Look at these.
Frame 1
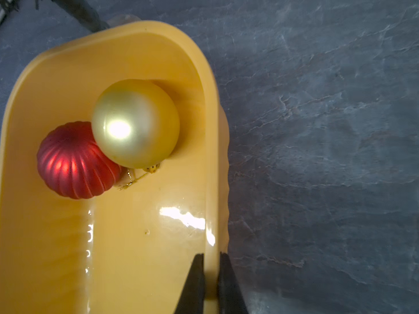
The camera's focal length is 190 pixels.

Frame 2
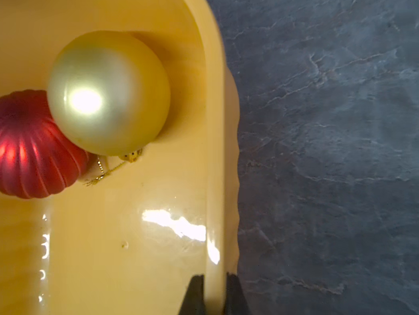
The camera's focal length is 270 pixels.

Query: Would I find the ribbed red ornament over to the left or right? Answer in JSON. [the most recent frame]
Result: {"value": "left"}
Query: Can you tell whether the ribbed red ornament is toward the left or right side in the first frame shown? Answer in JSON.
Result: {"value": "left"}
